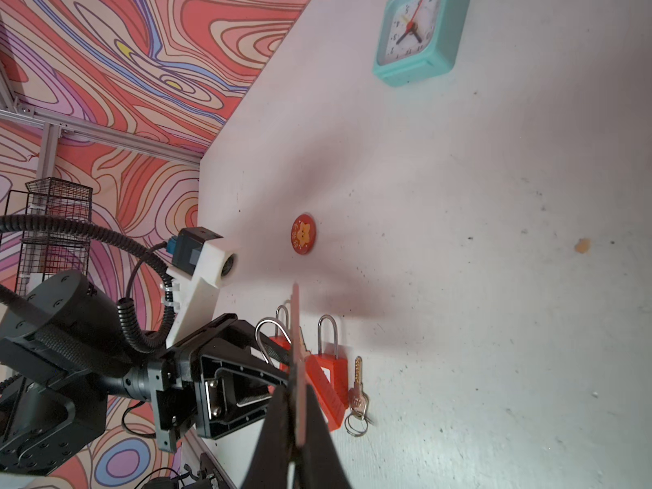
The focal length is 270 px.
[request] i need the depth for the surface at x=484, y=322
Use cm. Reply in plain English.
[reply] The surface at x=484, y=322 sits 20.2 cm from the camera.
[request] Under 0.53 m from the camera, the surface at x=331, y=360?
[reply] Yes
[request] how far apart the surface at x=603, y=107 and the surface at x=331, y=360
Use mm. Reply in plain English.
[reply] A straight line from the surface at x=603, y=107 to the surface at x=331, y=360 would be 257 mm long.
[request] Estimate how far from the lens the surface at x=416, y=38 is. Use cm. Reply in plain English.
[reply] The surface at x=416, y=38 has a depth from the camera of 22.9 cm.
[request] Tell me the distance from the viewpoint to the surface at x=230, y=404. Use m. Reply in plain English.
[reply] The surface at x=230, y=404 sits 0.201 m from the camera.
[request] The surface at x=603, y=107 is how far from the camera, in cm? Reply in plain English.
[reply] The depth of the surface at x=603, y=107 is 17.0 cm.
